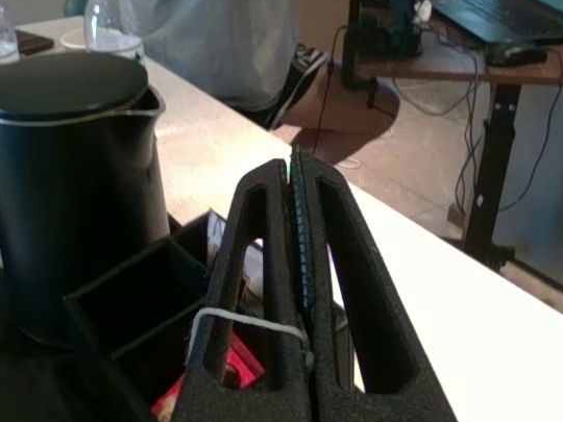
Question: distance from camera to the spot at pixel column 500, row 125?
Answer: Around 56.4 inches.

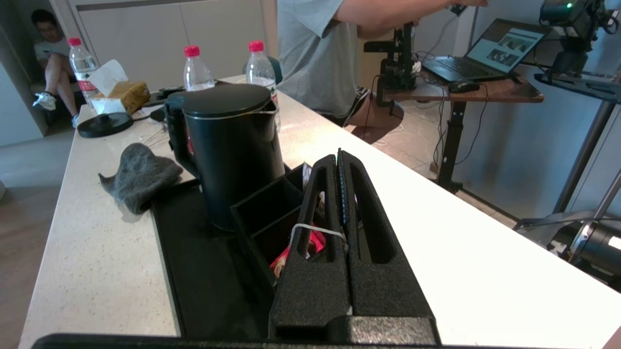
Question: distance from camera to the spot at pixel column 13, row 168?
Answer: Around 105.6 inches.

